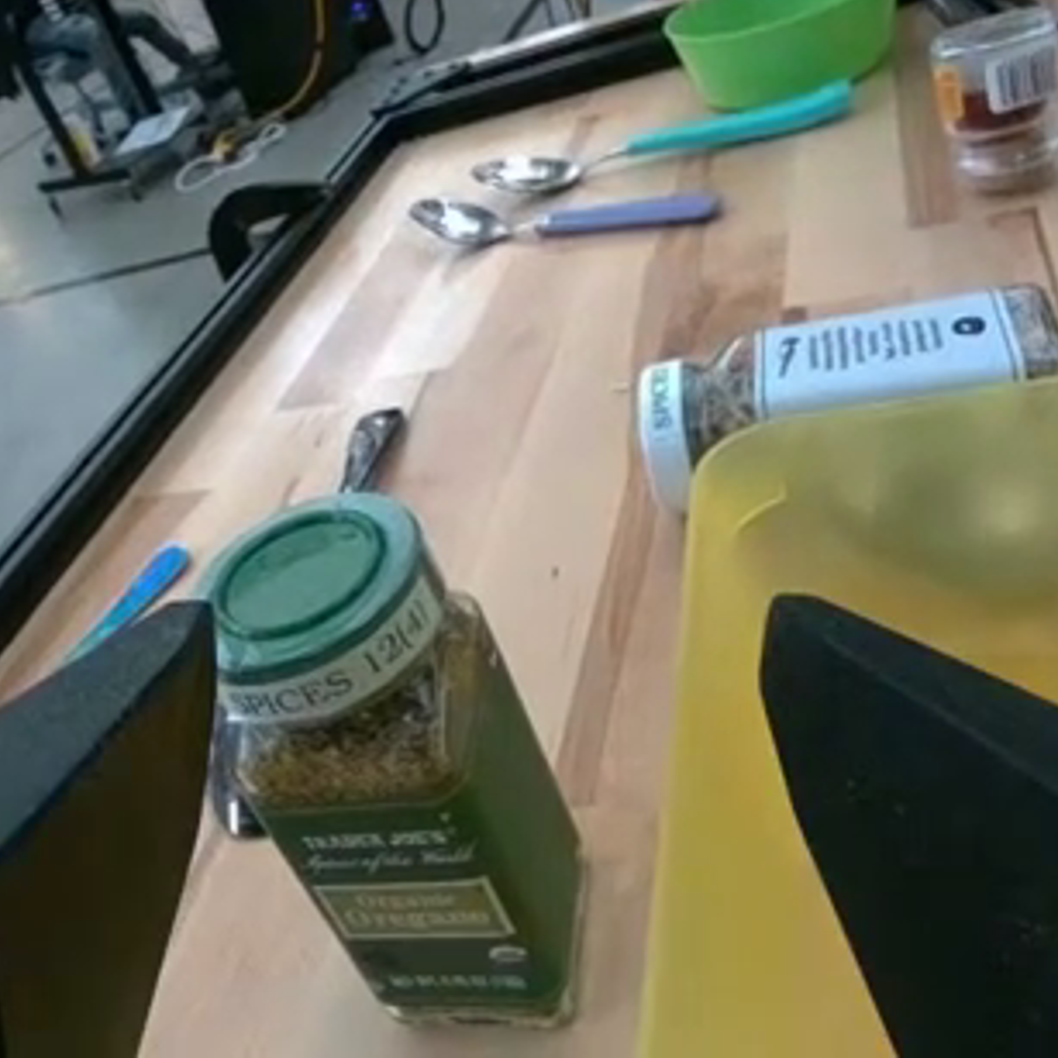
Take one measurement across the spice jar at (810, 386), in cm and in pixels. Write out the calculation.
Actual span ≈ 11.0 cm
Opposite edges: (641, 448), (1045, 300)
Span in pixels = √((1045 − 641)² + (448 − 300)²) = 430 px
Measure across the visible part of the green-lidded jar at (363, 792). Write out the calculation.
Actual span ≈ 5.3 cm
Opposite edges: (272, 834), (527, 720)
Span in pixels = √((527 − 272)² + (834 − 720)²) = 279 px
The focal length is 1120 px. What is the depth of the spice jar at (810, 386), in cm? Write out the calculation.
Depth = focal length × actual span ÷ span in pixels = 1120 × 11.0 ÷ 430 = 28.7 cm
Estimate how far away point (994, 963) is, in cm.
7.2
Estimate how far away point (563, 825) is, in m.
0.235
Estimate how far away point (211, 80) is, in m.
4.937
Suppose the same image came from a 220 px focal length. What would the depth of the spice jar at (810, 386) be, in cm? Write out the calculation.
Depth = focal length × actual span ÷ span in pixels = 220 × 11.0 ÷ 430 = 5.6 cm
